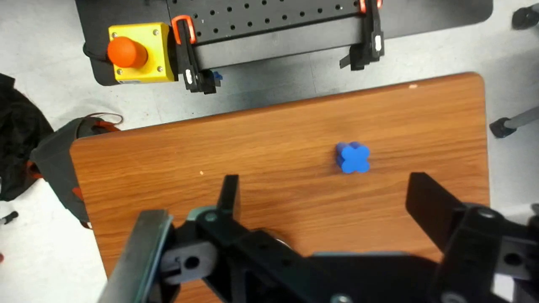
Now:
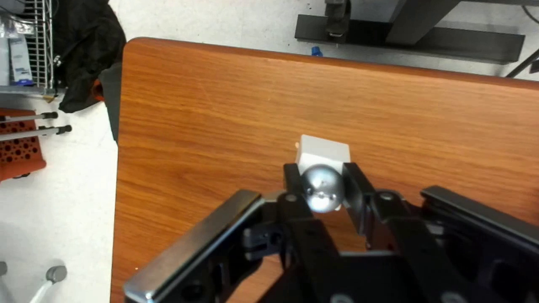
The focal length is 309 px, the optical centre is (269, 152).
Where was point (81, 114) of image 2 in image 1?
[23, 197]
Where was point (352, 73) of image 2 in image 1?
[216, 123]
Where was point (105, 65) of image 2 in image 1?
[31, 145]
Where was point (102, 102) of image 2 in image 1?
[41, 179]
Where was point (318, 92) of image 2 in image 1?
[202, 139]
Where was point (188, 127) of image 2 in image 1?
[131, 185]
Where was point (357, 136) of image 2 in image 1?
[232, 157]
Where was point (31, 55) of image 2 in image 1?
out of view
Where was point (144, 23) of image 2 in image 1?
[56, 97]
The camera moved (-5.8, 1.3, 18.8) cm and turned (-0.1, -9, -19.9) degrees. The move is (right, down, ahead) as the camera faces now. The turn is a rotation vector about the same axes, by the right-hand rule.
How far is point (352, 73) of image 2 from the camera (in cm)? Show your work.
In image 1: (216, 123)
Lens distortion: small
With the camera's turn undone = (216, 123) rotated by (0.1, 9, 19.9) degrees = (277, 115)
Parallax in x = 277 - 352 = -75 px
Pixels from centre = 277 - 269 = 8 px
Depth = (focal length * move right - pixels from centre * move ahead) / parallax = (309 * (-5.8) - 8 * 18.8) / (-75) = (-1792.2 - 150.4) / (-75) = -1942.6 / (-75) = 25.9 cm
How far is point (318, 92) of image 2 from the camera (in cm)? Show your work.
In image 1: (202, 139)
Lens distortion: small
With the camera's turn undone = (202, 139) rotated by (0.1, 9, 19.9) degrees = (259, 125)
Parallax in x = 259 - 318 = -59 px
Pixels from centre = 259 - 269 = -10 px
Depth = (focal length * move right - pixels from centre * move ahead) / parallax = (309 * (-5.8) - (-10) * 18.8) / (-59) = (-1792.2 - (-188)) / (-59) = -1604.2 / (-59) = 27.2 cm
